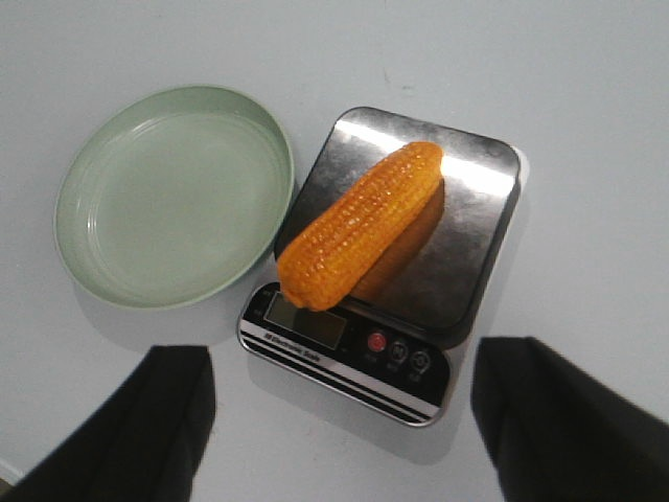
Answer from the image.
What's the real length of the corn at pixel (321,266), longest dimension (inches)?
5.3in
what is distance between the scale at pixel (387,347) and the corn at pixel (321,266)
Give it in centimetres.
7.2cm
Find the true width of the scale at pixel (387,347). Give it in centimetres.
14.0cm
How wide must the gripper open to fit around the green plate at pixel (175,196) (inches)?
7.6in
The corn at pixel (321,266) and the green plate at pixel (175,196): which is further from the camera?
The green plate
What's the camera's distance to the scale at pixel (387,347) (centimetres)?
32.6cm
